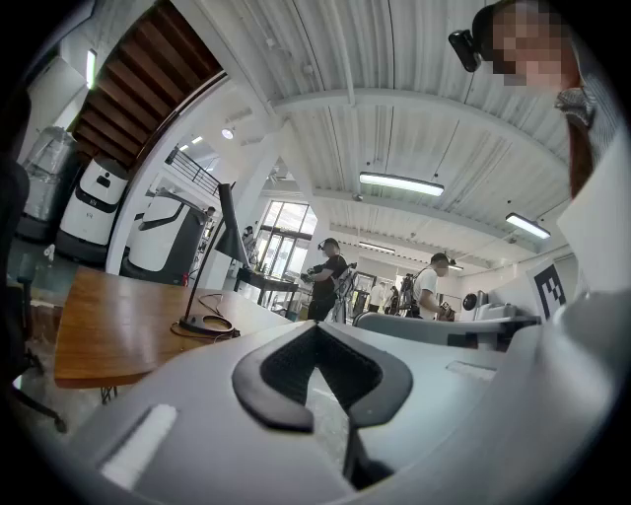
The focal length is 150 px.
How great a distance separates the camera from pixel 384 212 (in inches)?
125.88

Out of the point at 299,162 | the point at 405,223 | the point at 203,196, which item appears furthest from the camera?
the point at 203,196

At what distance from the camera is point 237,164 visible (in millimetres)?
6248

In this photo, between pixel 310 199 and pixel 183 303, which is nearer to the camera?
pixel 183 303

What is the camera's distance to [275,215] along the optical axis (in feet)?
27.40

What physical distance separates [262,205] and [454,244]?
911.6 cm

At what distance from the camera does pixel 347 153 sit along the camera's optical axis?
1.98 m

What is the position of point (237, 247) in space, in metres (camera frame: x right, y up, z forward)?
(-0.288, 0.011, 0.512)

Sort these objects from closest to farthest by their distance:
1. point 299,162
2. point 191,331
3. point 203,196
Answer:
1. point 191,331
2. point 299,162
3. point 203,196

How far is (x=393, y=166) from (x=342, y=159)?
0.80 meters

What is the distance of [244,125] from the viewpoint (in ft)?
14.58

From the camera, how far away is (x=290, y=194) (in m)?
7.46

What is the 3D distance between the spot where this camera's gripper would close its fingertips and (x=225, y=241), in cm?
51.1

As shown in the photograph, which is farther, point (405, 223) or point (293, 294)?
point (405, 223)

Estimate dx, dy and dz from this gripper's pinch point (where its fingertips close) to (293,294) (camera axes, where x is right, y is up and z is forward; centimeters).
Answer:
(-39.7, -73.7, 245.7)

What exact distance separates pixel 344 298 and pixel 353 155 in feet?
6.71

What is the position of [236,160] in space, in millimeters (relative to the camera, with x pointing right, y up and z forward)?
(-3879, 4417, 6151)

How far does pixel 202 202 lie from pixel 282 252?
14.862 ft

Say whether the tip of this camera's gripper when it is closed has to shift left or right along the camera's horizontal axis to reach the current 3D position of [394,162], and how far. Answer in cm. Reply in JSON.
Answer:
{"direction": "right", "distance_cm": 114.6}

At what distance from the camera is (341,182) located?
271.3 cm

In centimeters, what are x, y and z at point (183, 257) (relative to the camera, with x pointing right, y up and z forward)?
(-144.5, -8.7, 132.4)

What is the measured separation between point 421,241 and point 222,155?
344.43 inches

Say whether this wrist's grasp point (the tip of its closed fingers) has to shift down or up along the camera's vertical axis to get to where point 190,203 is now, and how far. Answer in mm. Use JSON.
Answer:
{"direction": "up", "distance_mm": 561}

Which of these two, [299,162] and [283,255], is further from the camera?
[283,255]

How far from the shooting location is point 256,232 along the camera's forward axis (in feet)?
26.82

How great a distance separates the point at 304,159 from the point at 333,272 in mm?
2001

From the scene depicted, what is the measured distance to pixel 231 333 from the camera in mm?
492
